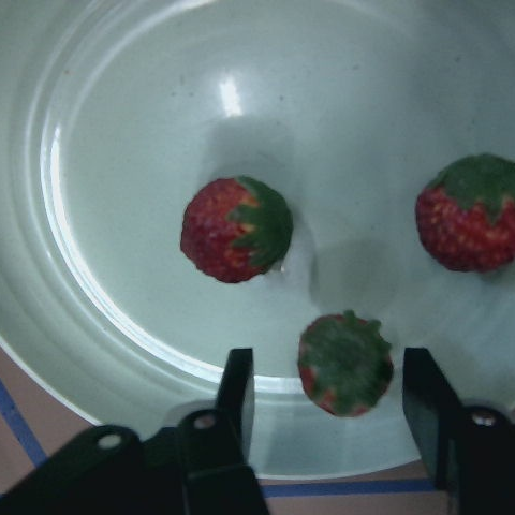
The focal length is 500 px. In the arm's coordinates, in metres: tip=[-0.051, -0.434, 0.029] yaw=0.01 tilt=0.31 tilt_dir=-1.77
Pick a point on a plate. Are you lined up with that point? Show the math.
Plate: pixel (90, 113)
Going straight down, the gripper lands at: (330, 377)
Gap right in the picture ≈ -0.069 m
Gap up in the picture ≈ 0.079 m
Picture right, in the arm's axes = (cos(yaw), sin(yaw)) = (cos(0.01), sin(0.01)) = (1.000, 0.010)
Picture up, in the arm's axes = (-sin(yaw), cos(yaw)) = (-0.010, 1.000)
Move = gap right × picture right + gap up × picture up = -0.069 × (1.000, 0.010) + 0.079 × (-0.010, 1.000) = (-0.070, 0.078) m
Target = tip + move = (-0.051, -0.434) + (-0.070, 0.078) = (-0.121, -0.356) m
Length of the move = √((-0.070)² + 0.078²) = 0.105 m
Lined up (within 0.02 m)? 0.105 ≥ 0.02, so no
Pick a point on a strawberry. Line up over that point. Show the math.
Strawberry: pixel (474, 209)
Going straight down, the gripper lands at: (330, 377)
Gap right in the picture ≈ 0.037 m
Gap up in the picture ≈ 0.059 m
Picture right, in the arm's axes = (cos(yaw), sin(yaw)) = (cos(0.01), sin(0.01)) = (1.000, 0.010)
Picture up, in the arm's axes = (-sin(yaw), cos(yaw)) = (-0.010, 1.000)
Move = gap right × picture right + gap up × picture up = 0.037 × (1.000, 0.010) + 0.059 × (-0.010, 1.000) = (0.036, 0.059) m
Target = tip + move = (-0.051, -0.434) + (0.036, 0.059) = (-0.015, -0.375) m
Length of the move = √(0.036² + 0.059²) = 0.069 m
Lined up already (within 0.02 m)? 0.069 ≥ 0.02, so no
